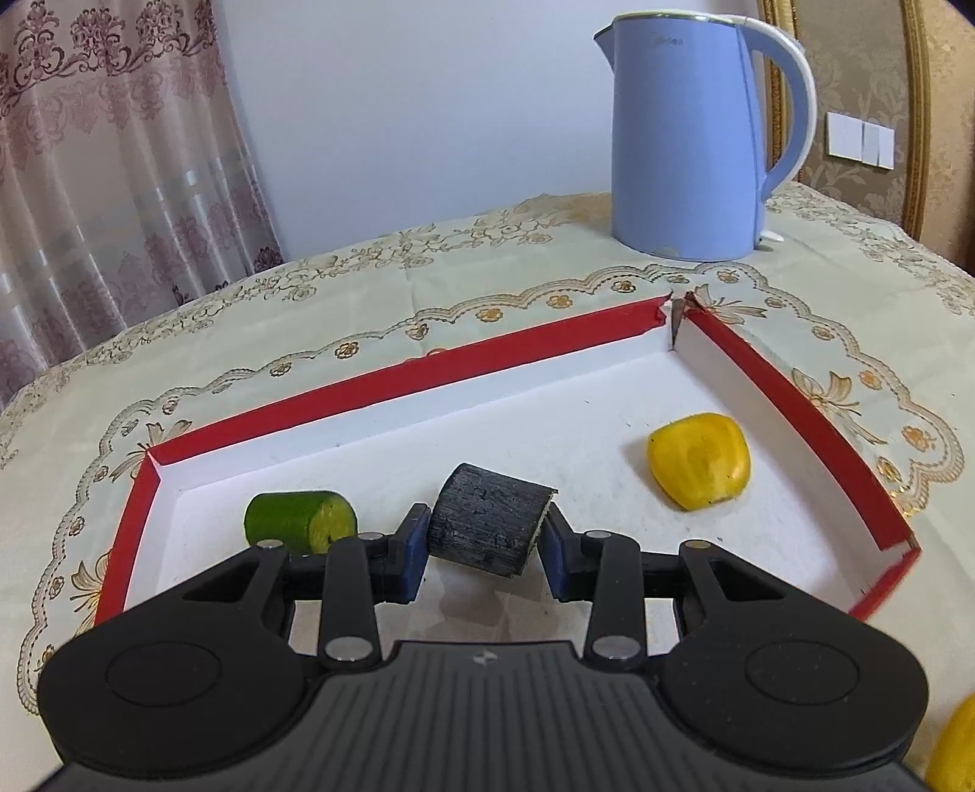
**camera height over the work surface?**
6.2 in.

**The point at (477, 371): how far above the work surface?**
0.9 in.

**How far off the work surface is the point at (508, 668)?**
3.6 in.

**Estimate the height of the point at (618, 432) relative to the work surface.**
0.0 in.

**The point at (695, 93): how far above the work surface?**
5.8 in.

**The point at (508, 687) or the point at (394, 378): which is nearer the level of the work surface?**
The point at (394, 378).

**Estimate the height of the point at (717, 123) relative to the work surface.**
4.8 in.

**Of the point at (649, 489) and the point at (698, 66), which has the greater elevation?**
The point at (698, 66).

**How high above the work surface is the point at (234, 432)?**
1.1 in.

